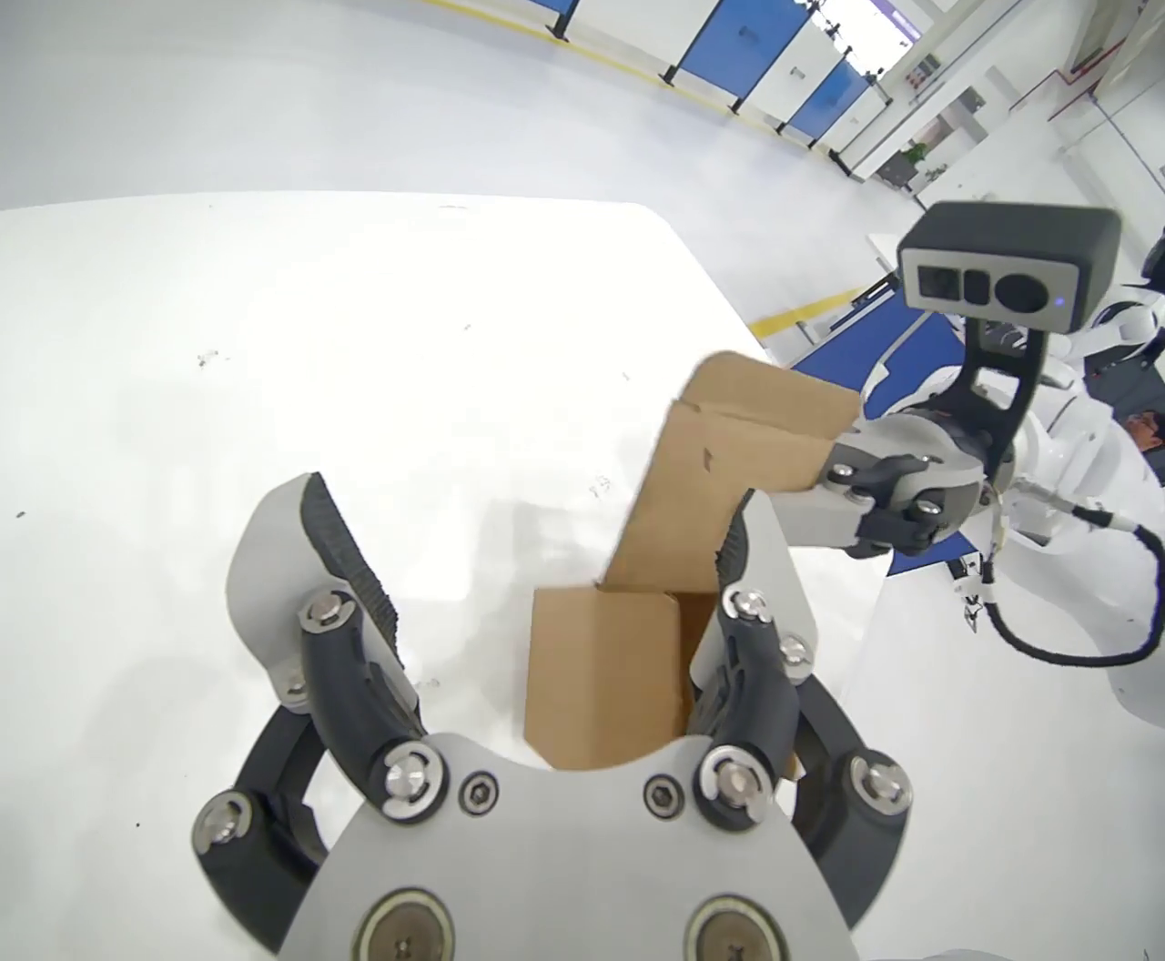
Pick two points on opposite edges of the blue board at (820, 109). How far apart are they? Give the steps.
Physical span ~ 85.3 cm
Opposite edges: (800, 130), (857, 72)
Span in pixels = sqrt((857 - 800)**2 + (130 - 72)**2) = 81 px
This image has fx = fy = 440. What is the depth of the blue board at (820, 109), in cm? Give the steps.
Distance from the camera = focal length * physical span / span in pixels = 440 * 85.3 / 81 = 463.4 cm
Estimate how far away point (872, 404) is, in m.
0.975
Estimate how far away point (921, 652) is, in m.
1.853
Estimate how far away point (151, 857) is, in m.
0.151
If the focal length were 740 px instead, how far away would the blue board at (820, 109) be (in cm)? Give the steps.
Distance from the camera = focal length * physical span / span in pixels = 740 * 85.3 / 81 = 779.3 cm
